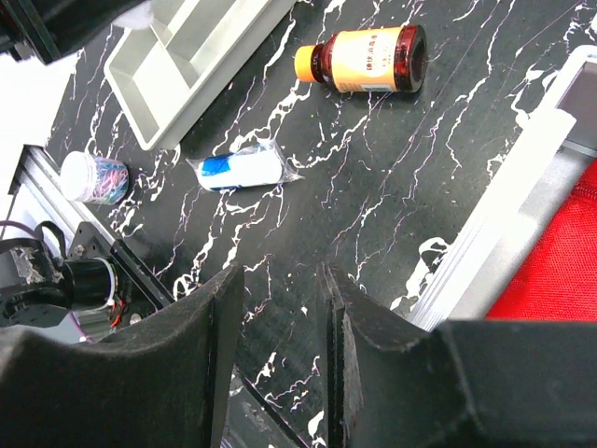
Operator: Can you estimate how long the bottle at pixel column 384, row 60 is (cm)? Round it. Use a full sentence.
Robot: Taking its longest dimension, the bottle at pixel column 384, row 60 measures about 10 centimeters.
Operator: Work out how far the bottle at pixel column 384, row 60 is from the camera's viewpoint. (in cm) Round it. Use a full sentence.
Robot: The distance from the camera to the bottle at pixel column 384, row 60 is 25 centimeters.
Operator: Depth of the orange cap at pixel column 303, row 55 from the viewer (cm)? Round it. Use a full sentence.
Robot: The orange cap at pixel column 303, row 55 has a depth from the camera of 30 centimeters.
